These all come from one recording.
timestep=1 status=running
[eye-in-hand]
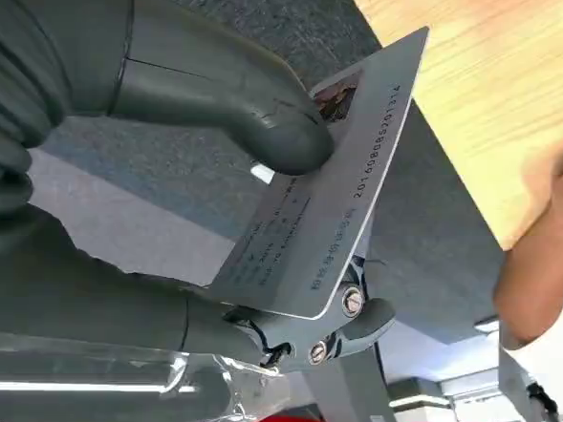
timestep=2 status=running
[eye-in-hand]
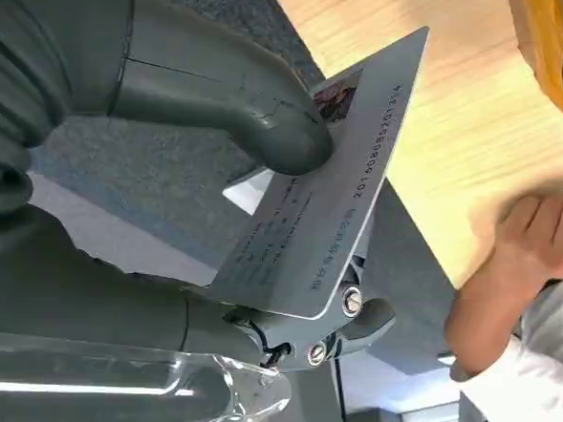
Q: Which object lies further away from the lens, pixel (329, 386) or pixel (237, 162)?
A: Pixel (237, 162).
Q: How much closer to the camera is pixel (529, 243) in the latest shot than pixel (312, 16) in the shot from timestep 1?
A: 0.72 m.
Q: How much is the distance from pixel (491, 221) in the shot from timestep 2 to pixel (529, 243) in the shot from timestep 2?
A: 0.06 m.
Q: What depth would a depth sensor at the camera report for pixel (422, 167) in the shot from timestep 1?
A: 1.62 m.
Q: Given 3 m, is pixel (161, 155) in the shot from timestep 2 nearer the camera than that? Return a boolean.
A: True
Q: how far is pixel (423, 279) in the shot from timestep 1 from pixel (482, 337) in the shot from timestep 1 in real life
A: 1.90 m.
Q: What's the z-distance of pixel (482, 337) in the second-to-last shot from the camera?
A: 3.97 m.
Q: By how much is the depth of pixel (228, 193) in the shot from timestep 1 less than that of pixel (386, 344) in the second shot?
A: 1.53 m.
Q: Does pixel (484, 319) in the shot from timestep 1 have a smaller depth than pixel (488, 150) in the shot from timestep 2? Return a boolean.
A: False
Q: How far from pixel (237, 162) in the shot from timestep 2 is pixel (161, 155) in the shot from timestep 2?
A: 0.26 m.
